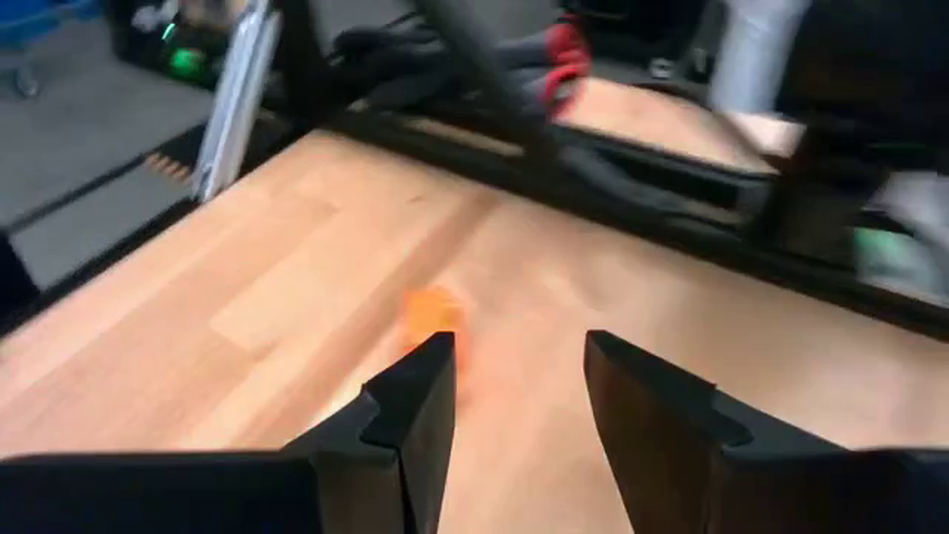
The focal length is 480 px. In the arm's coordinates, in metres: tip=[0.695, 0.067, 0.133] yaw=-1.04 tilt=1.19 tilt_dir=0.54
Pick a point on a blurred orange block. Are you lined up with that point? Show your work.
Blurred orange block: pixel (433, 316)
Going straight down, the gripper lands: below the picture
Gap right in the picture ≈ -0.035 m
Gap up in the picture ≈ 0.090 m
Picture right, in the arm's axes = (cos(yaw), sin(yaw)) = (cos(-1.04), sin(-1.04)) = (0.506, -0.862)
Picture up, in the arm's axes = (-sin(yaw), cos(yaw)) = (0.862, 0.506)
Move = gap right × picture right + gap up × picture up = -0.035 × (0.506, -0.862) + 0.090 × (0.862, 0.506) = (0.060, 0.076) m
New position = tip + move = (0.695, 0.067) + (0.060, 0.076) = (0.755, 0.143) m
Distance to move = √(0.060² + 0.076²) = 0.097 m
Lined up (within 0.02 m)? 0.097 ≥ 0.02, so no
